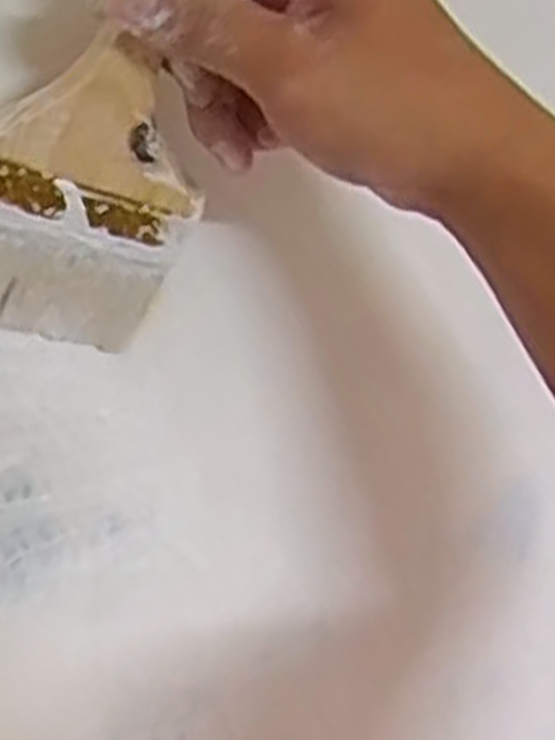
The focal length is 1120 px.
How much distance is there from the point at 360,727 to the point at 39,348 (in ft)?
0.947

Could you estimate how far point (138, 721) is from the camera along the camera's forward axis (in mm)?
503

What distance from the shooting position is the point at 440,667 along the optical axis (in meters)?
0.599

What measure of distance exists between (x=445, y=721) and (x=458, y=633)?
5.5cm

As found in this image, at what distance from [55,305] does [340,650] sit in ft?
0.813

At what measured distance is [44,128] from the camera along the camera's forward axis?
353 millimetres

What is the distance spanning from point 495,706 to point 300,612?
0.551ft

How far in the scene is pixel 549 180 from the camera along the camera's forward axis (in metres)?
0.339

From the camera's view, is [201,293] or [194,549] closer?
[201,293]

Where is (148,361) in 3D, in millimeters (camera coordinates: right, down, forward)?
(-50, -3, 436)

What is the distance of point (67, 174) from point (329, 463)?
7.78 inches

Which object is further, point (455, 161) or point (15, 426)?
point (15, 426)

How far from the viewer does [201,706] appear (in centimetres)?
51.9

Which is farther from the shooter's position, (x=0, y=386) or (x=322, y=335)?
(x=322, y=335)

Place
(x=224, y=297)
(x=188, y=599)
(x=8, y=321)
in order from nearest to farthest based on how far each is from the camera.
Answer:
(x=8, y=321)
(x=224, y=297)
(x=188, y=599)

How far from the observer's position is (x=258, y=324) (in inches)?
18.22

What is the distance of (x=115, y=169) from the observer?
370mm

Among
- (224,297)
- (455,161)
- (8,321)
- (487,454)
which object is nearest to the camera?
(455,161)

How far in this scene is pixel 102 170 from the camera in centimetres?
36.9

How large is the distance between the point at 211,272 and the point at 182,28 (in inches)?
5.16

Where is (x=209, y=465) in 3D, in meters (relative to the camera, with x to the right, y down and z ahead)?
(-0.029, 0.041, 0.474)

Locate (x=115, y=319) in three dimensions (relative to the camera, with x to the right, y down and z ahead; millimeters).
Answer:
(-60, -19, 416)

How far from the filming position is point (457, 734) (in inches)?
24.55
